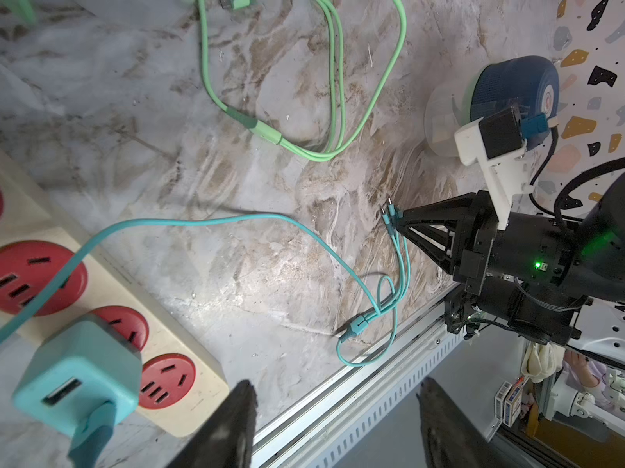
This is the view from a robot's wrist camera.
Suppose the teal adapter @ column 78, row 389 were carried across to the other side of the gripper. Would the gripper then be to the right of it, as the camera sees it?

No

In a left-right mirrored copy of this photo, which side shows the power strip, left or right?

Right

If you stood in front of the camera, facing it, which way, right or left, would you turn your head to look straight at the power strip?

Right

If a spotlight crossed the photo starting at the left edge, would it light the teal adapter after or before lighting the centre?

Before

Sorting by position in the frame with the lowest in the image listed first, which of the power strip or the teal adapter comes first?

The teal adapter

